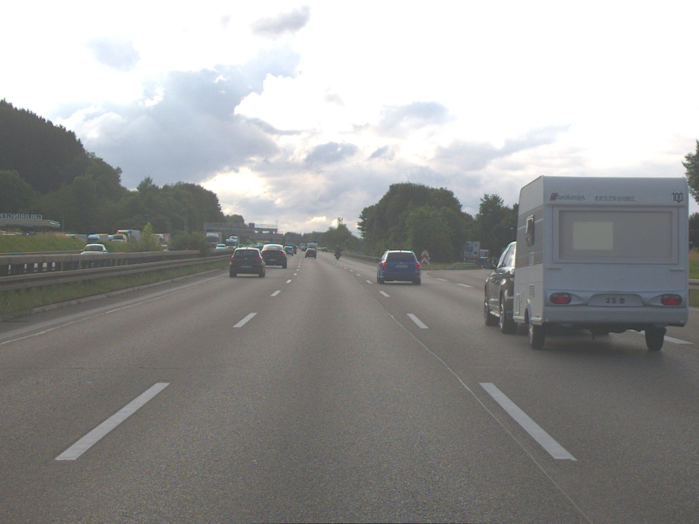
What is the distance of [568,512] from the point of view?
8632 millimetres

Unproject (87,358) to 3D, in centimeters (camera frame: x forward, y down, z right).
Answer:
(1986, 127, -347)

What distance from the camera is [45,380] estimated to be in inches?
662

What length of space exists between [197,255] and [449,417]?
210ft

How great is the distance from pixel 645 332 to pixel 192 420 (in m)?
9.60

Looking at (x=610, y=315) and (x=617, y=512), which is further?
(x=610, y=315)

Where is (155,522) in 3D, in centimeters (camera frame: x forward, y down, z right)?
(820, 142, -106)

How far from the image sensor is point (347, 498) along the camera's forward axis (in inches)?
359

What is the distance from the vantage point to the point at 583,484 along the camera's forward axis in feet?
32.0

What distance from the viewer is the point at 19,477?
9.85 meters

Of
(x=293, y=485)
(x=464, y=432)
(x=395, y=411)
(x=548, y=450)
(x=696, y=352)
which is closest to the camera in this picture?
(x=293, y=485)

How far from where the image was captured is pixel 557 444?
11632mm

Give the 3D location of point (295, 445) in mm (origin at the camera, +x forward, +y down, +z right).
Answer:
(11550, 1402, -416)

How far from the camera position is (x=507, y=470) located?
10.3 metres

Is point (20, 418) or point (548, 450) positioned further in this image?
point (20, 418)

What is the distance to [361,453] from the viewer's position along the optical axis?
11214 millimetres

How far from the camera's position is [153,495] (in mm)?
9181

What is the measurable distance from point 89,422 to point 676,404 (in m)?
5.69

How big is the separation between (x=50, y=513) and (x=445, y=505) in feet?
7.53

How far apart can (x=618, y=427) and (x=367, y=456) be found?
2.84 metres

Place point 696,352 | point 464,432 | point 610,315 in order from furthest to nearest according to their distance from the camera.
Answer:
point 696,352 > point 610,315 > point 464,432

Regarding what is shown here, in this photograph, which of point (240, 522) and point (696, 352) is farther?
point (696, 352)

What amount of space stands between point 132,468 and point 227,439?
1629 mm
